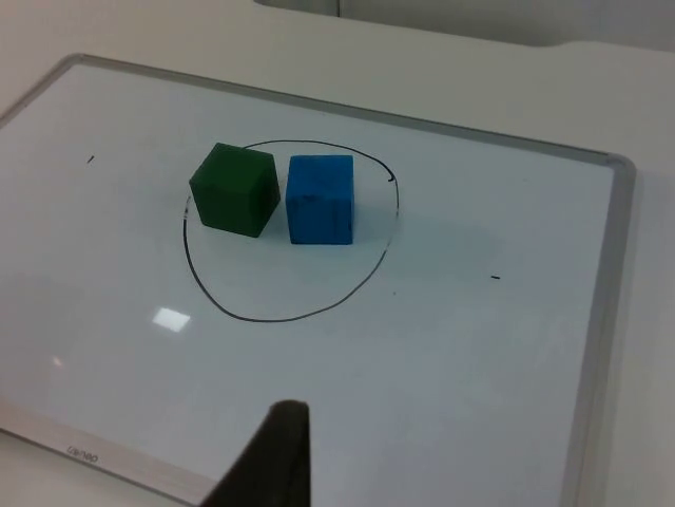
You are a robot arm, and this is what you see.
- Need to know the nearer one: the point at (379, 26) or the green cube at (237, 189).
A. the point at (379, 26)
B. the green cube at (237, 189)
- B
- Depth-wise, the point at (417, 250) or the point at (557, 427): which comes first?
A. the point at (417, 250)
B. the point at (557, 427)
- B
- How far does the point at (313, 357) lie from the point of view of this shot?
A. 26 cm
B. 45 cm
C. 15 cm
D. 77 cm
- B
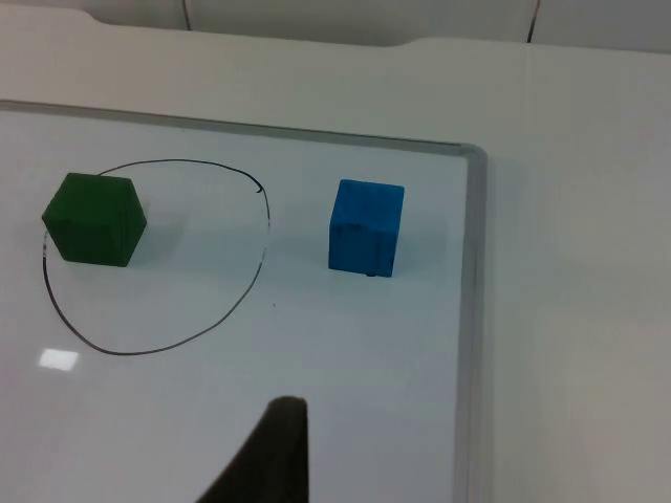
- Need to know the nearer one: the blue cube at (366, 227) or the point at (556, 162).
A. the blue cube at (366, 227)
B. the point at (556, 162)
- A
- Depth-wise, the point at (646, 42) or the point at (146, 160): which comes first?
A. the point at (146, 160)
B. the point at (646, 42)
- A
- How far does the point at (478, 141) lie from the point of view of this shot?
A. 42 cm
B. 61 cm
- B
